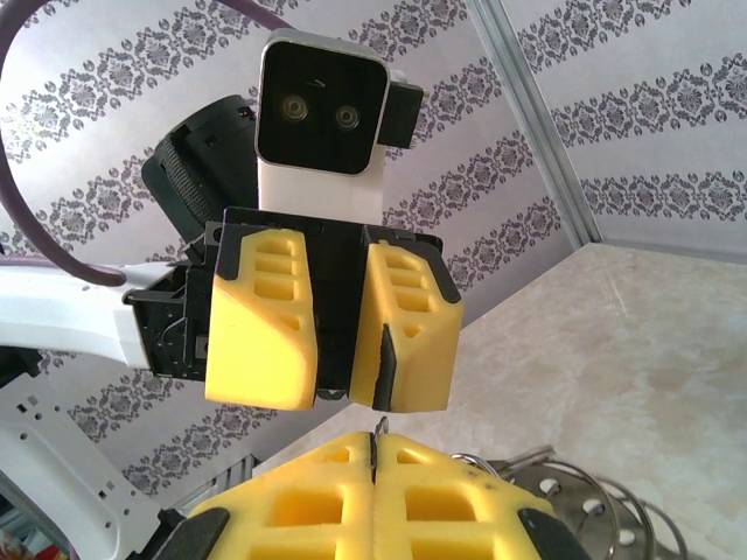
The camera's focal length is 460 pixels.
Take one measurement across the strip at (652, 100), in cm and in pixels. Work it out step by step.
Physical size ≈ 6.7 cm
Edge pixels: (647, 81), (661, 131)
Apparent size = √((661 - 647)² + (131 - 81)²) = 52 px
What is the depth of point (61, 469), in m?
0.396
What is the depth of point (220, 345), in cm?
11.8
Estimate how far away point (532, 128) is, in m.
0.797
